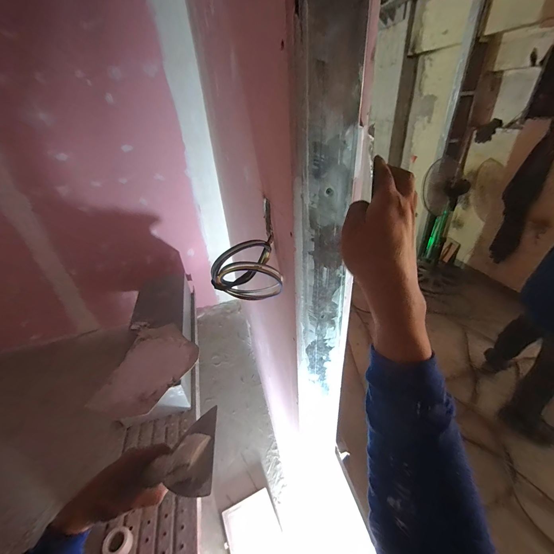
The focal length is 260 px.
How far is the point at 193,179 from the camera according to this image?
6.584ft

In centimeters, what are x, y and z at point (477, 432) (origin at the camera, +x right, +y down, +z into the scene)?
(114.1, 88.5, 149.7)

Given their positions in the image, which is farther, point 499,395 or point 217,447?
point 499,395

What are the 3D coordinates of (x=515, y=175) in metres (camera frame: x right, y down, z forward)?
(1.901, -0.806, 2.092)

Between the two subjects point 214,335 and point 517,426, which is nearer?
point 517,426

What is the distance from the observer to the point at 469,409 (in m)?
1.570

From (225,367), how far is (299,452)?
79.4cm

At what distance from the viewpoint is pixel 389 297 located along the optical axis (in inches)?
9.04

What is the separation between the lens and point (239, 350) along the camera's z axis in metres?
2.070

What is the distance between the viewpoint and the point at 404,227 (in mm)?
230

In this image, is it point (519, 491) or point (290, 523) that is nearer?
point (290, 523)

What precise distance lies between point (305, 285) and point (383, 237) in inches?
7.53

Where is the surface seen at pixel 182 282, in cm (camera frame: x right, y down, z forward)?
(-65.7, 4.0, 182.1)

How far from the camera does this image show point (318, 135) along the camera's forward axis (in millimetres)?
306

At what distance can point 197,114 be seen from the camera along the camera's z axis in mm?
1767

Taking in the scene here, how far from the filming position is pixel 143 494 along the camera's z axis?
372mm

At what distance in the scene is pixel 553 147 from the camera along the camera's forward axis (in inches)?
71.98

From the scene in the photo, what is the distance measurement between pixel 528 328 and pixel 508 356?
219 millimetres

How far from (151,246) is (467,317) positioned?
8.726ft

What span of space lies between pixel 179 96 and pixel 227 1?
29.69 inches

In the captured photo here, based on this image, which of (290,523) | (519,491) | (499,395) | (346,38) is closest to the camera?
(346,38)

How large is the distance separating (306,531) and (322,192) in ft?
4.749

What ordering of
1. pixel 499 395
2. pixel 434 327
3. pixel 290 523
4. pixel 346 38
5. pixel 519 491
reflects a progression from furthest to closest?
pixel 434 327 → pixel 499 395 → pixel 519 491 → pixel 290 523 → pixel 346 38
